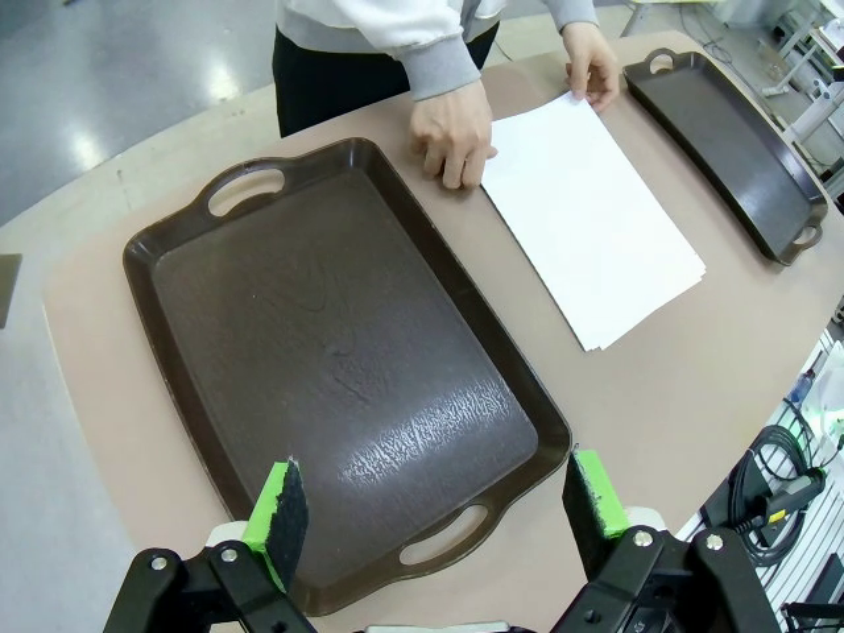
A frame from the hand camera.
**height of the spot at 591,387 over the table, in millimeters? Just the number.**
0

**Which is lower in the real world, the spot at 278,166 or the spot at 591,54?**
spot at 278,166

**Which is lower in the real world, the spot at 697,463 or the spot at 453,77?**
spot at 697,463

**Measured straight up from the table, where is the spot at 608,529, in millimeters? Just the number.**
320

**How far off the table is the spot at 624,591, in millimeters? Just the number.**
339

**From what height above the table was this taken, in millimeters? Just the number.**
420

